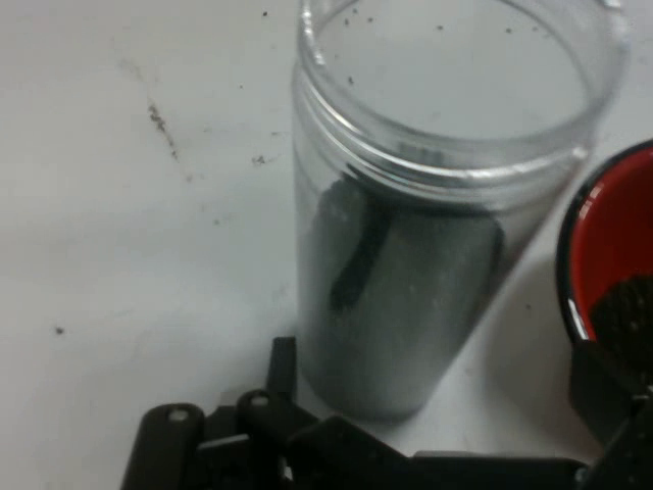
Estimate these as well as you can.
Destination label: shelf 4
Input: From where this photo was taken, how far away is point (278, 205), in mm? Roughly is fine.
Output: 305
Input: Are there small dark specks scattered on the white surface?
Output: Yes, there are small dark specks scattered on the white surface.
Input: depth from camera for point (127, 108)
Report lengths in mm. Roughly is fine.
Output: 331
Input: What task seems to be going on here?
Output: Possibly transferring loose dark material between containers
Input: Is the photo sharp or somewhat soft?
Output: The photo looks somewhat soft and grainy.
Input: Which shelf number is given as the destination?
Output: The destination is shelf 4.
